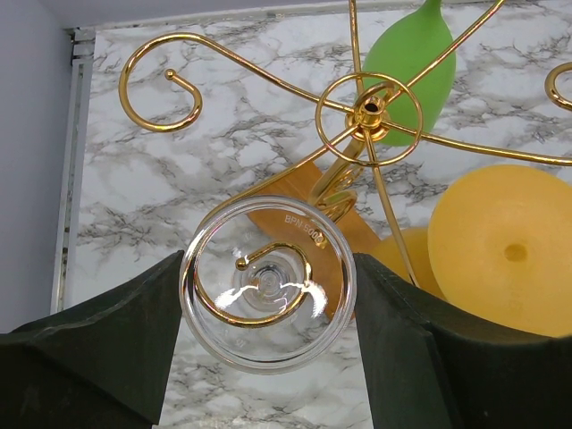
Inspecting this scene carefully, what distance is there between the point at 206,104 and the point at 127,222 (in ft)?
0.718

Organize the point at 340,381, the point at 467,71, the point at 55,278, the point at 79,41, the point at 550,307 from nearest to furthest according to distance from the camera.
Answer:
the point at 550,307, the point at 340,381, the point at 55,278, the point at 467,71, the point at 79,41

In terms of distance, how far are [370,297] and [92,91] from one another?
2.000 feet

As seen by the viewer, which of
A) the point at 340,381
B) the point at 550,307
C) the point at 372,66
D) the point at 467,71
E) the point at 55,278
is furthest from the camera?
the point at 467,71

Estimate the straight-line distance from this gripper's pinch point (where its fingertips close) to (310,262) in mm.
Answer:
17

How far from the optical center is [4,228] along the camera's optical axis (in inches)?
17.94

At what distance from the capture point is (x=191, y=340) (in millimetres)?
465

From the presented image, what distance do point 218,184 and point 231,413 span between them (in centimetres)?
30.9

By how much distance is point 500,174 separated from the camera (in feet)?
0.486

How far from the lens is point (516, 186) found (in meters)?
0.147

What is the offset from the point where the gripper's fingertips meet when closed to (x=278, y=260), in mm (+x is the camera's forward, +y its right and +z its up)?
(-5, 2, 2)

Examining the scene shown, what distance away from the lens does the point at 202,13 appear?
1.968 feet

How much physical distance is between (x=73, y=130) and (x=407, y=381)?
0.639m

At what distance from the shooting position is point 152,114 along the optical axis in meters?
0.550

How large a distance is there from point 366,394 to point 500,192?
37.8 cm

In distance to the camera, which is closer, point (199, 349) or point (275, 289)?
point (275, 289)

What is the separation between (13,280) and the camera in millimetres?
462

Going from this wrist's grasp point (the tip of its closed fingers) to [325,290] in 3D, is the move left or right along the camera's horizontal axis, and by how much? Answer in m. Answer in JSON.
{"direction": "right", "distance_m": 0.021}

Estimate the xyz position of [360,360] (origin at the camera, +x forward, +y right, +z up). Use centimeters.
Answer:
(45.4, 9.4, -18.5)

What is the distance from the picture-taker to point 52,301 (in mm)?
502

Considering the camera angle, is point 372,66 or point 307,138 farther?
point 307,138

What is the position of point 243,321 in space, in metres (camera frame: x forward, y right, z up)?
(0.137, -0.018, -0.040)

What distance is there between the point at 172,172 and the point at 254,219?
42.0 cm

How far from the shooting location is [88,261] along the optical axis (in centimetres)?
49.4

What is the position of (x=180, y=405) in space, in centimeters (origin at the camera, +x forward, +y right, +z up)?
(44.4, -13.8, -23.9)

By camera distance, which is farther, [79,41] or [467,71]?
[79,41]

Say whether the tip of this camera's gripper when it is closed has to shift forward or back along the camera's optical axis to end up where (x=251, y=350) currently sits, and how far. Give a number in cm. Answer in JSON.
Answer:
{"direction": "back", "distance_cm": 1.8}
